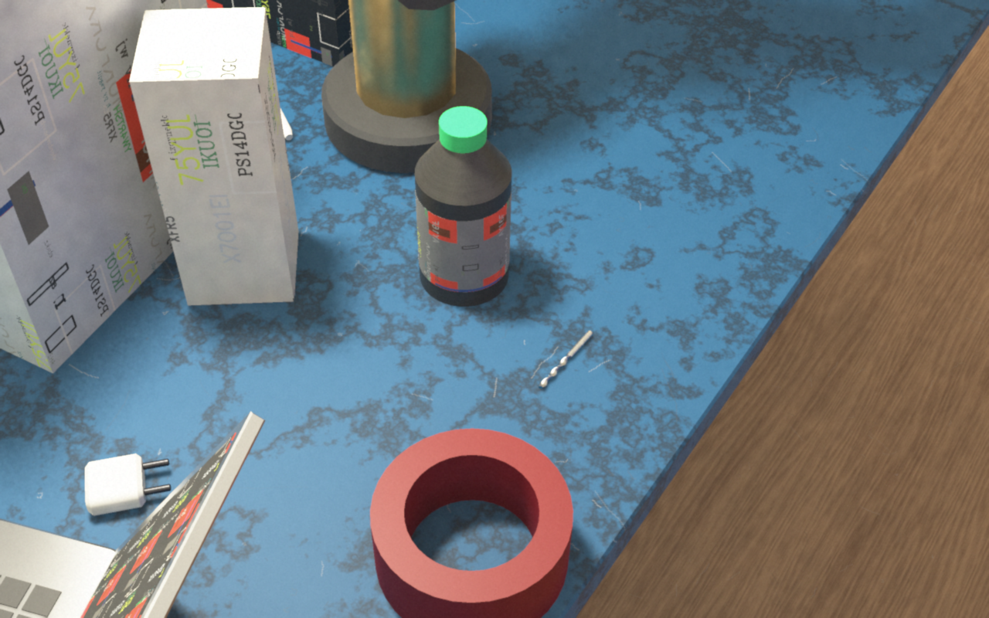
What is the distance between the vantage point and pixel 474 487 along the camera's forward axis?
73.8cm

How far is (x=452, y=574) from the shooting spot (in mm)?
661

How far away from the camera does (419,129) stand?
3.039 feet

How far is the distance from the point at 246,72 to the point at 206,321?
0.20 meters

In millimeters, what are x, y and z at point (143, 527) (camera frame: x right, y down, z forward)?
(-188, 117, 658)

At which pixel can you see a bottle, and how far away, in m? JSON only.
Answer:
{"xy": [463, 212], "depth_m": 0.787}

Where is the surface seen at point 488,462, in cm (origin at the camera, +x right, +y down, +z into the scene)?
(-0.3, 9.0, 71.6)

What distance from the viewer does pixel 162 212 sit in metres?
0.86

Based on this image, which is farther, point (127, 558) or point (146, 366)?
point (146, 366)

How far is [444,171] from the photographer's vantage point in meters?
0.78

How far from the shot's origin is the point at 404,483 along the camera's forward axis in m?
0.70

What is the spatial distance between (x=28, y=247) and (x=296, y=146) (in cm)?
27.1

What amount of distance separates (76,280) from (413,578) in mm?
312

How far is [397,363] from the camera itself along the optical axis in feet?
2.69

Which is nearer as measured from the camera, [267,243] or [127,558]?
[127,558]

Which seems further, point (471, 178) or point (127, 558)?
point (471, 178)

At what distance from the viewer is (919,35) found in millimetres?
1073

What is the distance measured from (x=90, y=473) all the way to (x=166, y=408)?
0.07 metres
